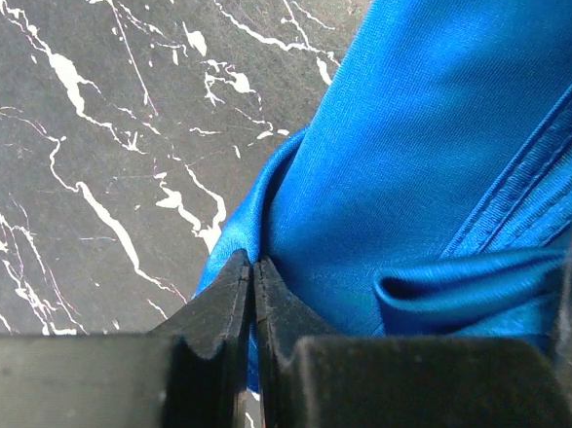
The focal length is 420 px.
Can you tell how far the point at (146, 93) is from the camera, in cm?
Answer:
about 15.9 centimetres
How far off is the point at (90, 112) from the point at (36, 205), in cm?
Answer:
about 6.8 centimetres
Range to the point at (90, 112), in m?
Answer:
about 0.174 metres
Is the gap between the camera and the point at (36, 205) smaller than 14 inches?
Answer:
yes
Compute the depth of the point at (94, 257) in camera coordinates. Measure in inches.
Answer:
about 7.9 inches
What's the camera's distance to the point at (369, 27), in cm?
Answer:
about 11.4 centimetres
